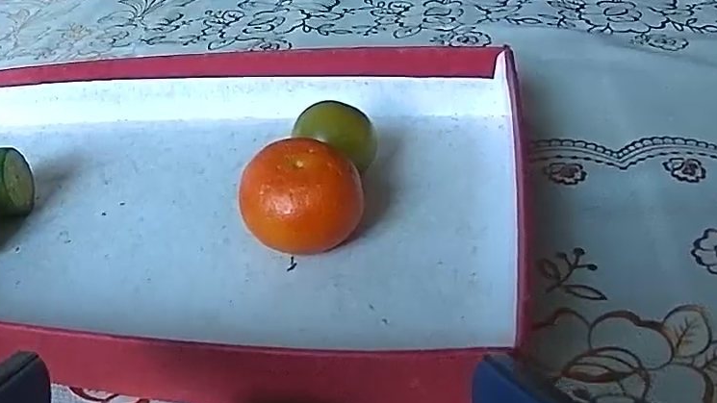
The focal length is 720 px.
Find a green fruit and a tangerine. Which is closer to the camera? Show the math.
Green fruit: pixel (336, 133), depth ≈ 27.6 cm
Tangerine: pixel (302, 195), depth ≈ 24.1 cm
Depths: 24.1 < 27.6
Closer: tangerine
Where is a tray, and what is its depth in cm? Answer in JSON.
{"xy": [244, 371], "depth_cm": 18.4}
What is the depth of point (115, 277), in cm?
26.6
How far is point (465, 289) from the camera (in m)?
0.228
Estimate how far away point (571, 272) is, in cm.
22.5
